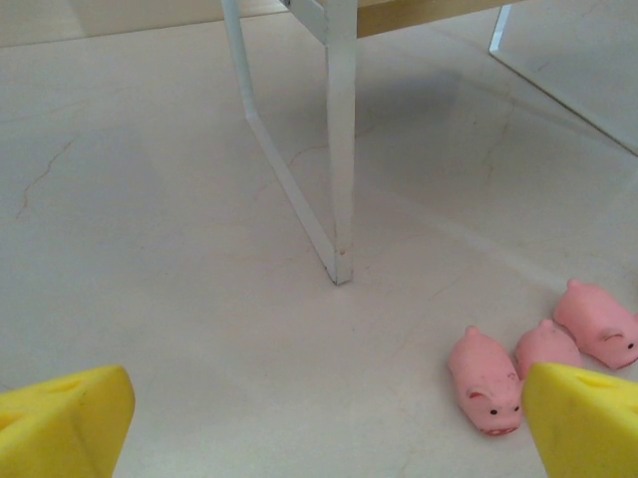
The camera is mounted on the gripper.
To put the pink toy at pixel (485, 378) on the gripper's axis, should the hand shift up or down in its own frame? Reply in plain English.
Move the gripper down.
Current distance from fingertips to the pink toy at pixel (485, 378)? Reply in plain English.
It's 0.126m.
